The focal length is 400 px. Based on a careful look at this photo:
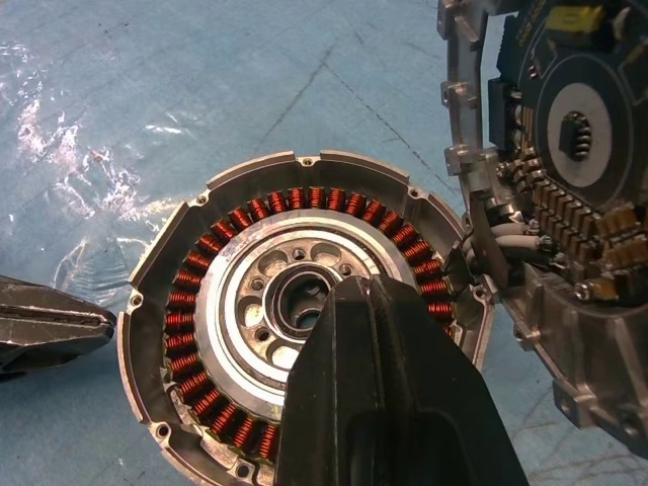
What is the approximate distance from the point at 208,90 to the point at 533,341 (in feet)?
0.586

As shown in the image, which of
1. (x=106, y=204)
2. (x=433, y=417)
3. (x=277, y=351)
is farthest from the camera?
(x=106, y=204)

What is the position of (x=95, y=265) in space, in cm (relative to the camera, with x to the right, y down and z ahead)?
(-8.6, 0.8, 15.2)

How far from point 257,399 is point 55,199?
0.425 ft

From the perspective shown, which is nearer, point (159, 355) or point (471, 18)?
point (471, 18)

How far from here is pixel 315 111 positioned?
18.7 cm

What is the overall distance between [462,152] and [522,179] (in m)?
0.019

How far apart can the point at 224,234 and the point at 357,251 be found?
0.042 m

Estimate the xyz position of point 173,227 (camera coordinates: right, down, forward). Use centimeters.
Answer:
(-4.3, -0.5, 11.7)

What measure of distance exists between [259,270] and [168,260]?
27 mm

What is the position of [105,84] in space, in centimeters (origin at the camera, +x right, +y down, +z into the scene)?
(-10.8, -8.1, 19.9)

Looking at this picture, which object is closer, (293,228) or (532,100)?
(532,100)

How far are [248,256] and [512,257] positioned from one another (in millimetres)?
71

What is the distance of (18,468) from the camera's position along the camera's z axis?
12.1 cm

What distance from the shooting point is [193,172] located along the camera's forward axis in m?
0.172

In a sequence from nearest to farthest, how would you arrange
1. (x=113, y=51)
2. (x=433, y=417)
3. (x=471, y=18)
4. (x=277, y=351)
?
(x=433, y=417) < (x=471, y=18) < (x=277, y=351) < (x=113, y=51)

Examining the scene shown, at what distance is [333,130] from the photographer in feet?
0.595

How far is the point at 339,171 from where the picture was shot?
0.127 meters

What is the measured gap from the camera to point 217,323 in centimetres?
11.5

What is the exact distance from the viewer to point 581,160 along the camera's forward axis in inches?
2.60

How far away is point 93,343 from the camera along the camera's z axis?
0.380ft

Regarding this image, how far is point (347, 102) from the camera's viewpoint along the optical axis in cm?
19.0

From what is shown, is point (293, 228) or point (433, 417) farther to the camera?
point (293, 228)
